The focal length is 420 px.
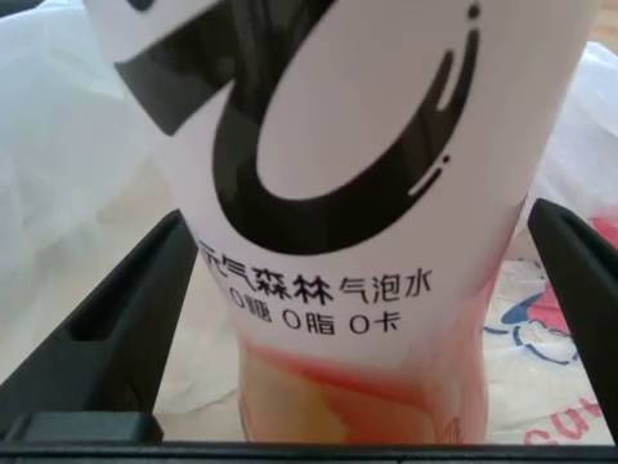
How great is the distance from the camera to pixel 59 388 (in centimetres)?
7.1

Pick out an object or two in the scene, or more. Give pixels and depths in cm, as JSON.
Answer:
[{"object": "bag", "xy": [31, 195], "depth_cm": 11.9}, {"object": "bottle", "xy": [352, 195], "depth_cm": 5.0}]

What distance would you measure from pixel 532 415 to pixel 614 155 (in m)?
0.108

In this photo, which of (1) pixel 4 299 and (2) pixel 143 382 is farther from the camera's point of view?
(1) pixel 4 299

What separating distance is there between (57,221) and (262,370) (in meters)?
0.086

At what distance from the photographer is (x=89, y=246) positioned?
14.0 cm

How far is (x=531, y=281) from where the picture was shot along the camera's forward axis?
189 millimetres

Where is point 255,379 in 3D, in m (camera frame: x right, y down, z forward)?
(-0.010, 0.029, 0.084)

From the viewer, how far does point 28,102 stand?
0.112m

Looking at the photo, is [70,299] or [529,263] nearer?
[70,299]

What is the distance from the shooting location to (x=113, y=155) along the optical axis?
132 mm

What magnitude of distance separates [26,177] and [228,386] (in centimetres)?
9.3

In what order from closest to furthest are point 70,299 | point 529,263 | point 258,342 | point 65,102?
point 258,342, point 65,102, point 70,299, point 529,263

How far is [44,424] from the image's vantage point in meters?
0.064

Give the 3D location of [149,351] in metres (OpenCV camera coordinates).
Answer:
(-0.033, 0.025, 0.092)

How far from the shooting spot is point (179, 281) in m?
0.107

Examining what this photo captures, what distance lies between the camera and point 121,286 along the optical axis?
93mm

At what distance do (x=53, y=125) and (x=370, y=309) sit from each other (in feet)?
0.338
